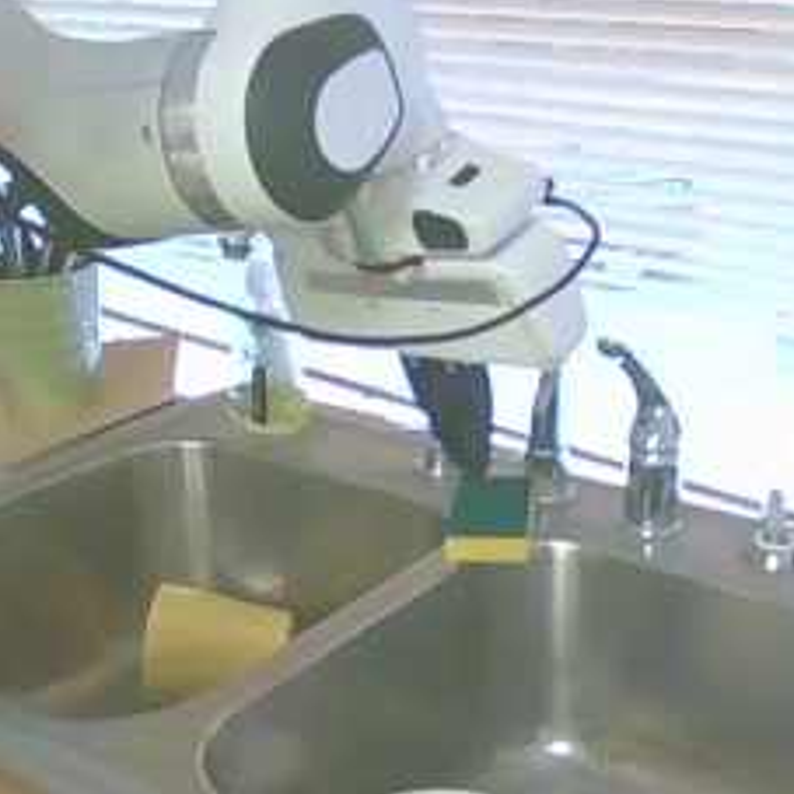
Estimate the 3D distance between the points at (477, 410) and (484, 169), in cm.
15.6
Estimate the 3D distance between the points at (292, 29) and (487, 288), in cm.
17.6
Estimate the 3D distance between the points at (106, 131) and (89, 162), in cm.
1.9
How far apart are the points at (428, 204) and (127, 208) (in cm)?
15.0
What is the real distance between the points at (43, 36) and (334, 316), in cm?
23.9
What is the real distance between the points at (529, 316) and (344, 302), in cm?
13.8
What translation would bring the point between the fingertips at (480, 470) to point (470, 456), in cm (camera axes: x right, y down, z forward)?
-0.6, -0.8, -2.2
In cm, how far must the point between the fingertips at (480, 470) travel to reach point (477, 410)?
5.2
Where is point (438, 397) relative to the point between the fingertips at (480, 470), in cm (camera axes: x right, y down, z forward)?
-2.5, -4.2, -4.1
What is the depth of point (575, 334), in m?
0.739
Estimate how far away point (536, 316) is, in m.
0.714
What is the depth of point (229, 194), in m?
0.613
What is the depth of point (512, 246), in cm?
71.0
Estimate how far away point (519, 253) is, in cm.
70.8
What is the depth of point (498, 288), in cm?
71.8
